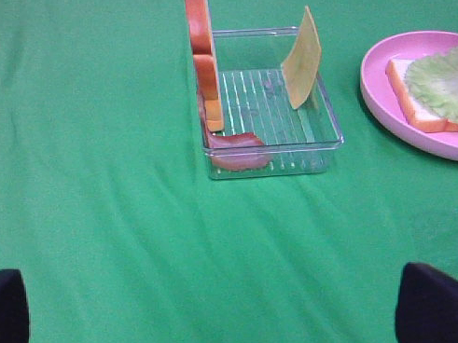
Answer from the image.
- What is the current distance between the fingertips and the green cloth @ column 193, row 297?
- around 26.8 cm
